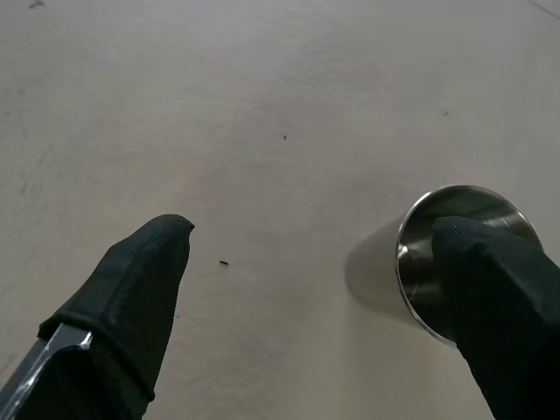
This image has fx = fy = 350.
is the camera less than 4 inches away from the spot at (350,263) No
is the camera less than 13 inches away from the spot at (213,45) Yes
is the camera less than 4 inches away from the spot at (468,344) Yes
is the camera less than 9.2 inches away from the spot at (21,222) Yes
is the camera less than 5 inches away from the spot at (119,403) Yes
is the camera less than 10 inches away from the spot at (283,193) Yes
